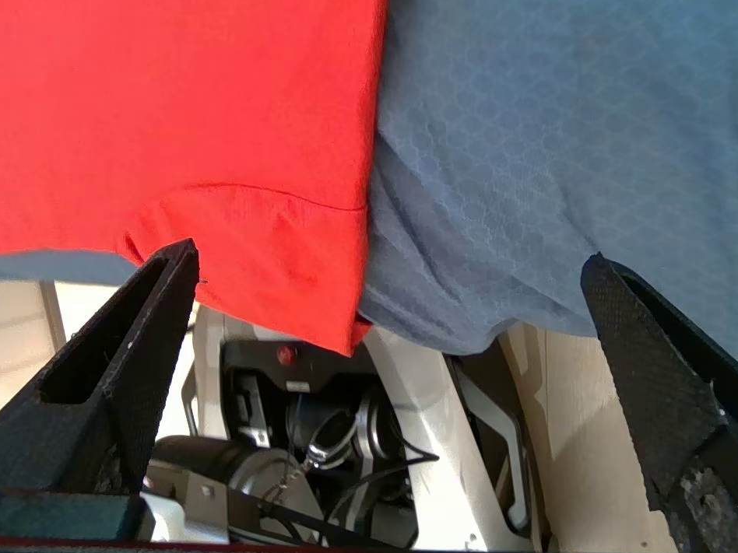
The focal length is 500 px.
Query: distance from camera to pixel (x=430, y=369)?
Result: About 627 mm from the camera.
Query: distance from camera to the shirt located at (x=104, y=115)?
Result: About 258 mm from the camera.
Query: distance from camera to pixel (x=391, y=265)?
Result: About 233 mm from the camera.
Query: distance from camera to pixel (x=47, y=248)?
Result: About 377 mm from the camera.
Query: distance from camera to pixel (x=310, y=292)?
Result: About 255 mm from the camera.
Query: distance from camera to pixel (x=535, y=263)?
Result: About 191 mm from the camera.
